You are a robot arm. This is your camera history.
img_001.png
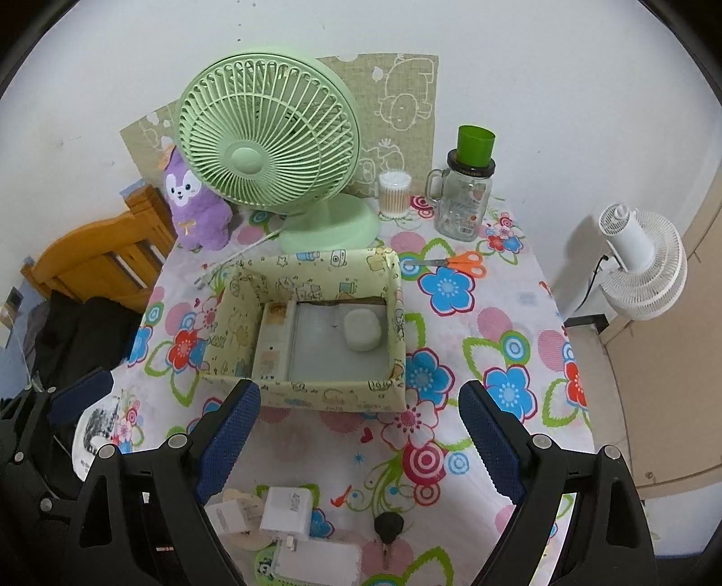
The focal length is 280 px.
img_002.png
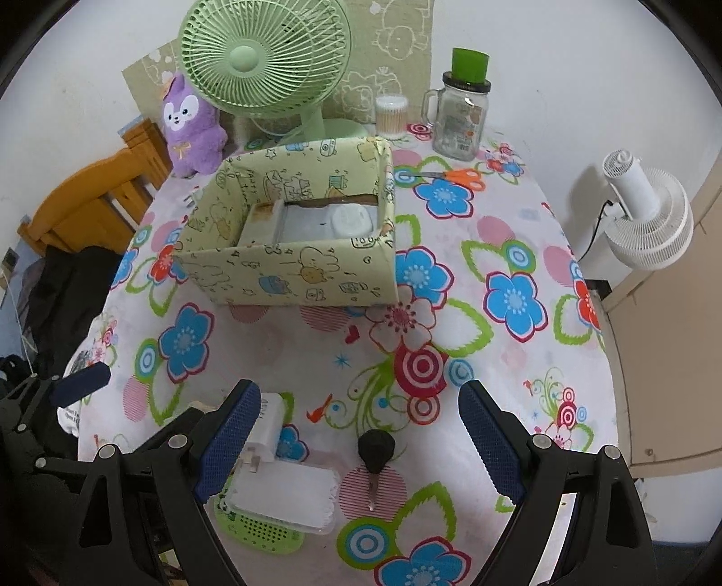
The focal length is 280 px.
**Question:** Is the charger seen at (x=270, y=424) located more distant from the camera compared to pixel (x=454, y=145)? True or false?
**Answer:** false

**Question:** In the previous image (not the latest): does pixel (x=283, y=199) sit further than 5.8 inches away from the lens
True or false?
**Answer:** true

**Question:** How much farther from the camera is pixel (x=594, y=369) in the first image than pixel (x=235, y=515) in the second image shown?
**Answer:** 30.3 inches

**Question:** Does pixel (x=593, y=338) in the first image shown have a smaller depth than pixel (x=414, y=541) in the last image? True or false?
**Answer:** false

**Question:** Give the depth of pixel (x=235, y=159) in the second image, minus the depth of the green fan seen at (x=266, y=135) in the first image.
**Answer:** 2.5 inches

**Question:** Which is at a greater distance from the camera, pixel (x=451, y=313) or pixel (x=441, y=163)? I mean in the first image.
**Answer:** pixel (x=441, y=163)

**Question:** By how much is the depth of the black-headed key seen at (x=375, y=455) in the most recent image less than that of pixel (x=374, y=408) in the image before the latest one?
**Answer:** 2.2 inches

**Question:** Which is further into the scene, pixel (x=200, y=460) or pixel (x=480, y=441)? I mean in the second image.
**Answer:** pixel (x=480, y=441)

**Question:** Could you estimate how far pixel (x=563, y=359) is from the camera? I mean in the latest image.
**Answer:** 9.2 inches

